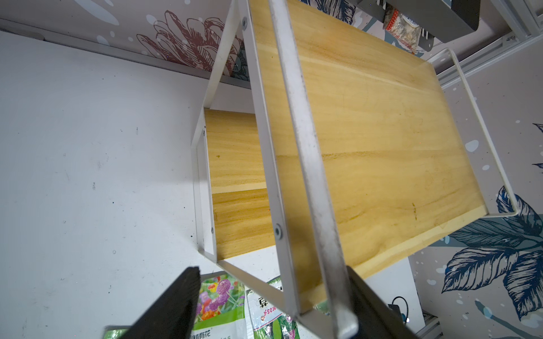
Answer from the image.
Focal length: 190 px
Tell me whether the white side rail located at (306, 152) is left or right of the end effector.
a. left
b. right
b.
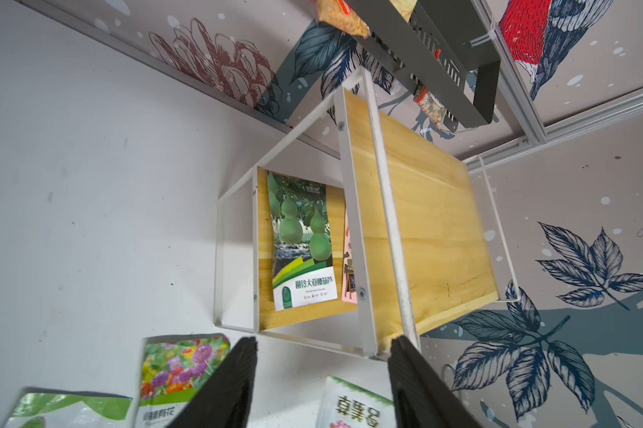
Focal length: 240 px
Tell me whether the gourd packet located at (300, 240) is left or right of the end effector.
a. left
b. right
a.
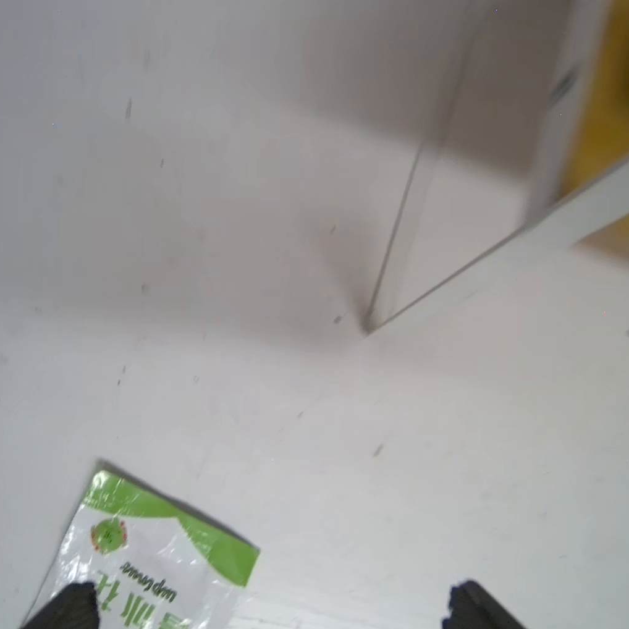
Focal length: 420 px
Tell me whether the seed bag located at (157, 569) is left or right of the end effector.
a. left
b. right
a.
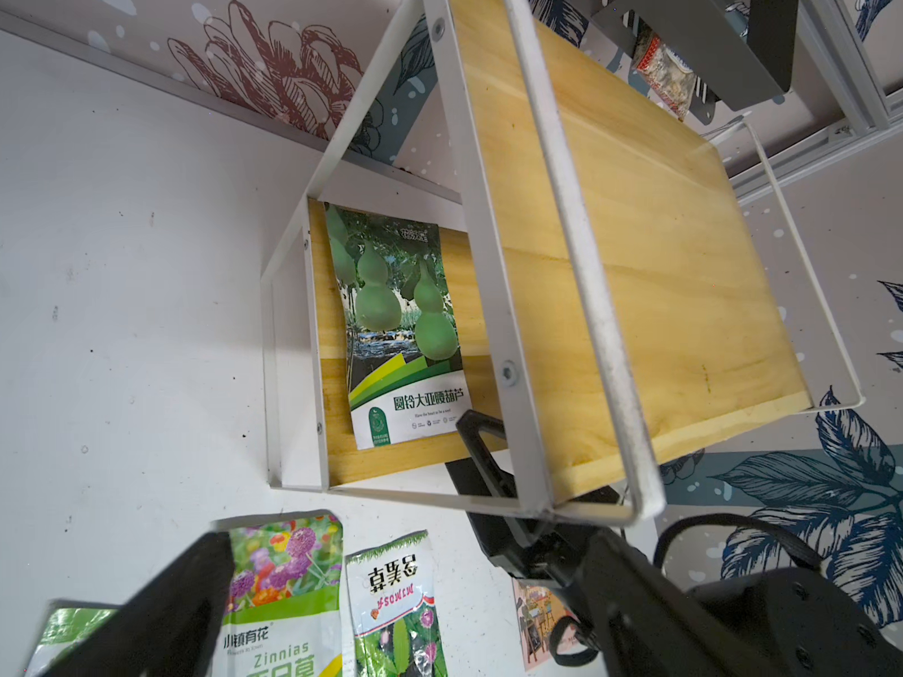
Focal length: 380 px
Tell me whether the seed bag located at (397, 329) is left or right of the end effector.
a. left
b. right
a.
